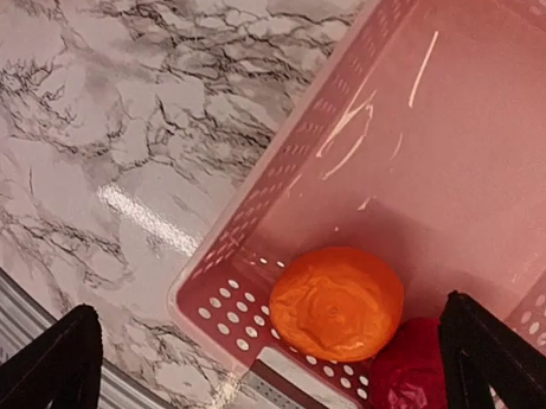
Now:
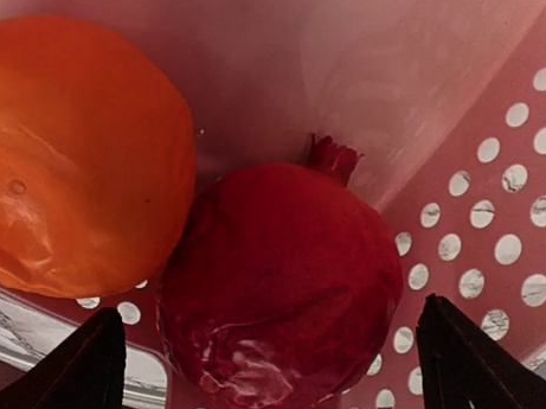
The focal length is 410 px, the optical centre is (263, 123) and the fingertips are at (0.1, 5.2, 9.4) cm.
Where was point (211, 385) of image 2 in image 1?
[389, 400]
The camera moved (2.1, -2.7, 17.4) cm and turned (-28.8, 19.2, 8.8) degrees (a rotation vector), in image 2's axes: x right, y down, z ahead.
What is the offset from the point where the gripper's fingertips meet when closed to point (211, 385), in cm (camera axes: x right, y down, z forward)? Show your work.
Same point in image 1: (389, 400)
Lens distortion: too large to triangulate
Depth ≈ 8.5 cm
Right of the camera ≈ -1.3 cm
Down from the camera ≈ 6.4 cm
Offset = (right, down, depth) - fingertips = (-1.3, 6.4, 8.5) - (0.1, 5.2, 9.4) = (-1.4, 1.2, -0.9) cm
If I closed now, would that point be between the fingertips? yes
